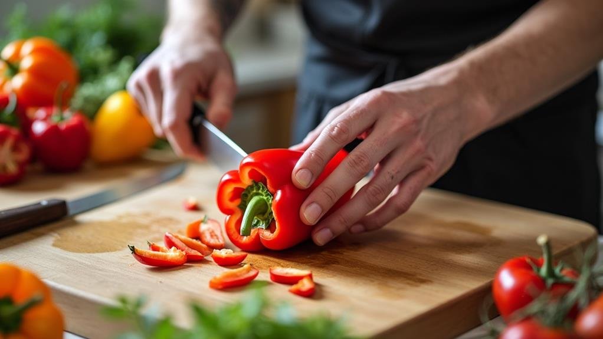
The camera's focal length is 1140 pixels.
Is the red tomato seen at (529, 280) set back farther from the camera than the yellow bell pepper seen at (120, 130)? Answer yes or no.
No.
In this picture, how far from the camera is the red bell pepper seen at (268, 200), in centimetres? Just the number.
87.7
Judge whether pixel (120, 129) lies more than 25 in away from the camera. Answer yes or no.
Yes.
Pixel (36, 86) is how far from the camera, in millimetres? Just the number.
1202
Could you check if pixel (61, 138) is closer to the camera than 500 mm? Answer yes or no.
No.
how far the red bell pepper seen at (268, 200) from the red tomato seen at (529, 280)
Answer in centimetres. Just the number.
22.9
